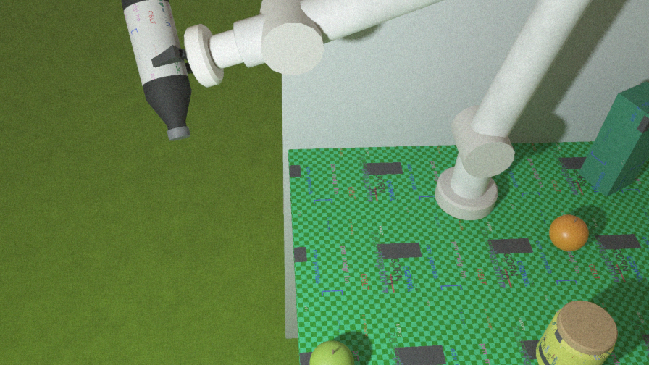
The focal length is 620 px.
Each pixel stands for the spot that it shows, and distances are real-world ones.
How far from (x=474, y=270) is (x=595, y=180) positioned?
0.325m

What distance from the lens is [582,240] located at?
1.020m

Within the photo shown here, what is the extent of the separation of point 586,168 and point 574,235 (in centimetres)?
20.2

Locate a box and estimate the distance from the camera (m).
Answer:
[620,143], 1.072 m

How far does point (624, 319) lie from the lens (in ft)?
3.176

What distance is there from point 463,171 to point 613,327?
0.337m

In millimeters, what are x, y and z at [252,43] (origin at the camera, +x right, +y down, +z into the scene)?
(-94, -183, 812)

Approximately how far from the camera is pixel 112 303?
5.880 ft

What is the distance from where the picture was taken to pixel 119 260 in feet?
6.221

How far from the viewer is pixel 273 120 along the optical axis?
7.739ft

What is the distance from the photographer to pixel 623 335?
3.113 ft

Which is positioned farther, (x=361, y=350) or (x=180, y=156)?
(x=180, y=156)

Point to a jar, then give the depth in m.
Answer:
(578, 336), 0.826 m

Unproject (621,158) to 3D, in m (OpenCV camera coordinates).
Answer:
(0.519, -0.041, 1.083)

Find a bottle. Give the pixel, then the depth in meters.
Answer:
(163, 79), 0.828 meters

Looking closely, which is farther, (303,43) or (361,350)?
(361,350)

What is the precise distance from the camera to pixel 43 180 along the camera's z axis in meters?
2.105

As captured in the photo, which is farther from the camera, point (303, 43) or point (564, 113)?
point (564, 113)

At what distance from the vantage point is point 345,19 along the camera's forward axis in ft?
2.609

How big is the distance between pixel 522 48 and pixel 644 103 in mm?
296
